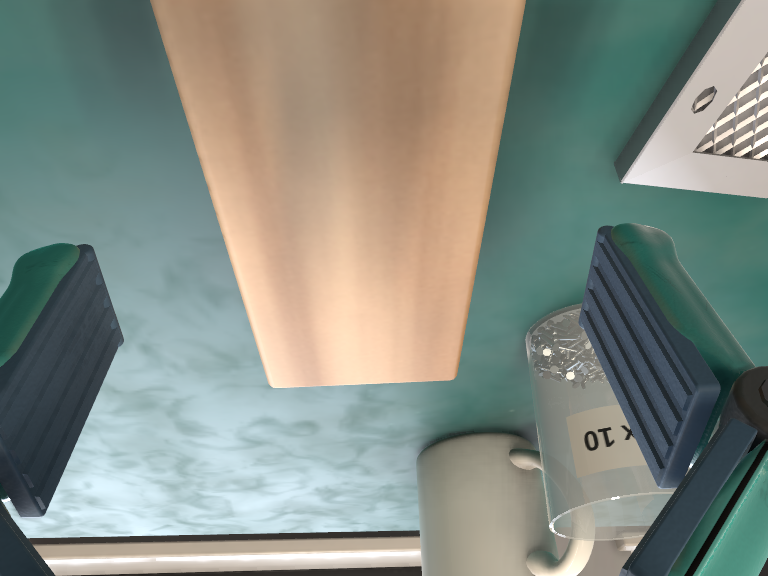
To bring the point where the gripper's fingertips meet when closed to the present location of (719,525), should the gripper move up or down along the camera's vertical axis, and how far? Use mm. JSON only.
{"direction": "down", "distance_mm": 29}

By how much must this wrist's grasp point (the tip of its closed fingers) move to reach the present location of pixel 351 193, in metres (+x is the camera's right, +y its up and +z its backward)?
(-0.001, 0.022, -0.027)

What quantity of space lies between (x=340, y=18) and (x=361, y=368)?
136mm

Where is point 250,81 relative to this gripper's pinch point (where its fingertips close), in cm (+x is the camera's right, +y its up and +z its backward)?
(-2.0, 4.1, 0.1)

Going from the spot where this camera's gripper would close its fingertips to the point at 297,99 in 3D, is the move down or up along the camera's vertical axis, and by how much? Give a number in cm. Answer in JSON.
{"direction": "up", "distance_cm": 3.8}

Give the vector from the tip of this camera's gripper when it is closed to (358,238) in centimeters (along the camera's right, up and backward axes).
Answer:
(0.0, 1.2, -4.1)

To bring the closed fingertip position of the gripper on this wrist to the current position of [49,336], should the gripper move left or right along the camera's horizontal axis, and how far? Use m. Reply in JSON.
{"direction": "left", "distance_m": 0.048}

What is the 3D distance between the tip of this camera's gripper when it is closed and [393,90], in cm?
4.1

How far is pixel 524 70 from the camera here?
0.625ft

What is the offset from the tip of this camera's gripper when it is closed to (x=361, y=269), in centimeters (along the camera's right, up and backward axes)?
(0.0, 0.4, -5.2)

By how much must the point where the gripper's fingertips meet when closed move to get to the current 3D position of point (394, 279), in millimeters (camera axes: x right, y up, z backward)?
(10, 1, -57)

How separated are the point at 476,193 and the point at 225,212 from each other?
0.062 metres

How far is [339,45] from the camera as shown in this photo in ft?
0.425

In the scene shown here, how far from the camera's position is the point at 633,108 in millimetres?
204

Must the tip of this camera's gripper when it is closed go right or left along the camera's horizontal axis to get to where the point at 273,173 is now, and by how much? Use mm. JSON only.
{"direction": "left", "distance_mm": 19}

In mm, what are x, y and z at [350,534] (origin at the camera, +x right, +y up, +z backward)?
(-69, -511, -1387)

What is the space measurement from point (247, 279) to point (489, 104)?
0.280ft

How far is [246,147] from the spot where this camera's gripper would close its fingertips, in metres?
0.041

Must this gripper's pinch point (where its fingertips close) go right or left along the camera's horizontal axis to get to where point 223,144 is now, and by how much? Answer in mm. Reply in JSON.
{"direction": "left", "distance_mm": 29}

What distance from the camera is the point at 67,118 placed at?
0.644 feet
